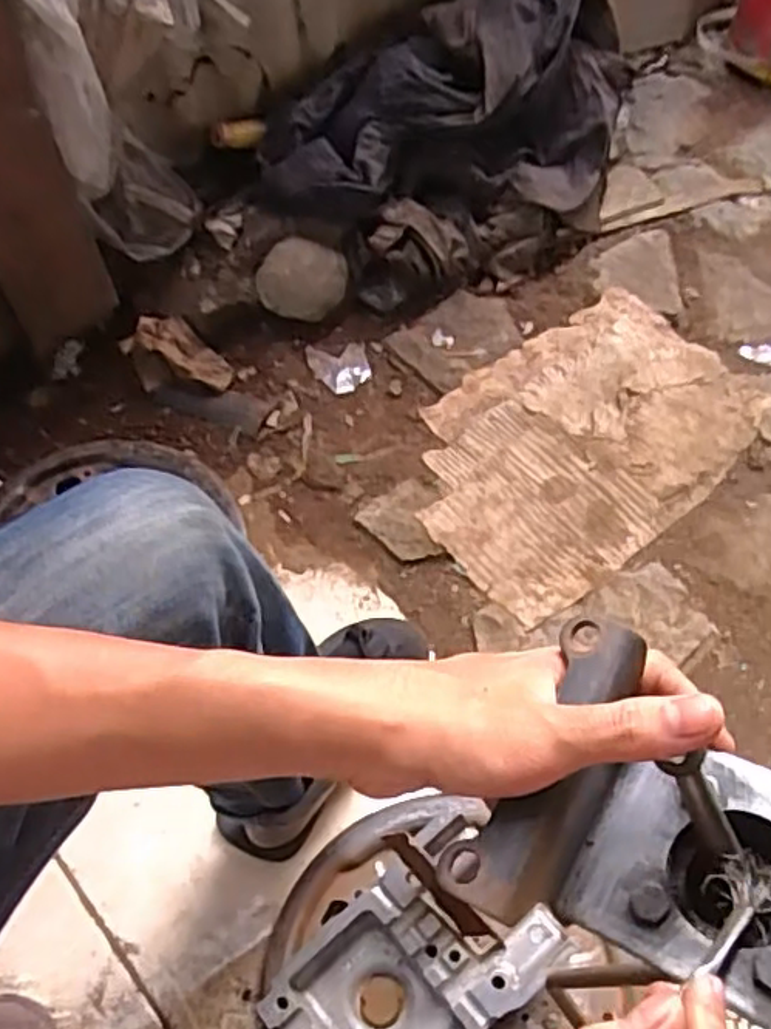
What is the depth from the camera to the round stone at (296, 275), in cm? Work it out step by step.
Edges: (254, 279), (348, 279)
Actual size across the line of sight ~ 11.6 cm
Apparent size = 348 - 254 = 94 px
Focal length ~ 880 px
Depth = focal length * actual size / apparent size = 880 * 11.6 / 94 = 108.6 cm
